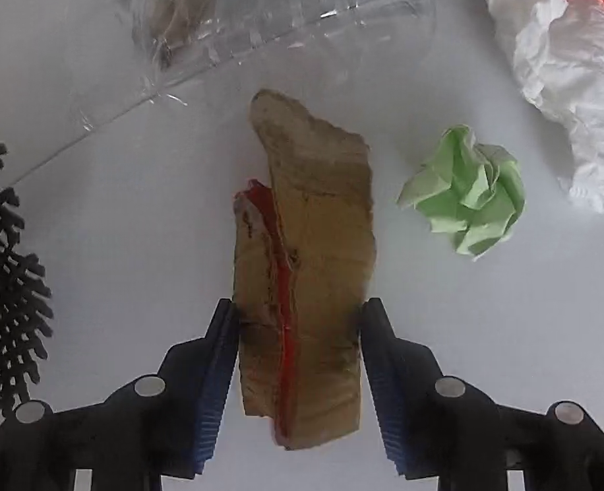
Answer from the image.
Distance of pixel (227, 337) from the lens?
10.3 cm

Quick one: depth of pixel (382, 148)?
15.0 cm

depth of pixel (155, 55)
17.6 cm

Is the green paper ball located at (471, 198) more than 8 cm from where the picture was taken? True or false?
True

